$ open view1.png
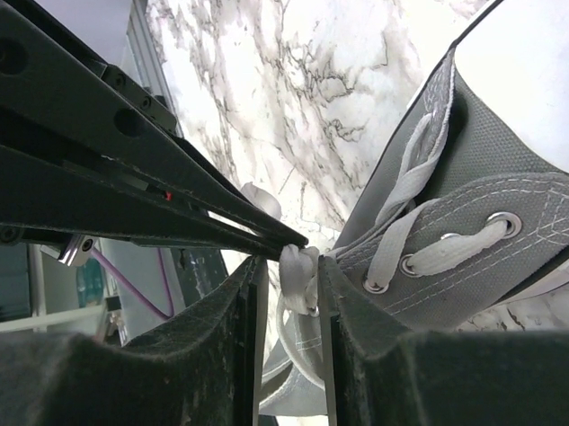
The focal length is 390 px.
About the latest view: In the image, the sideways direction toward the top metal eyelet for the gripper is right.
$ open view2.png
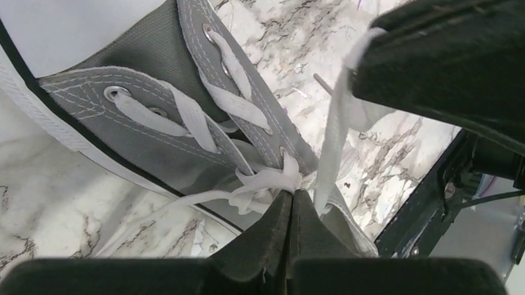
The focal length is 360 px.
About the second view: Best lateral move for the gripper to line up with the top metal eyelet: left.
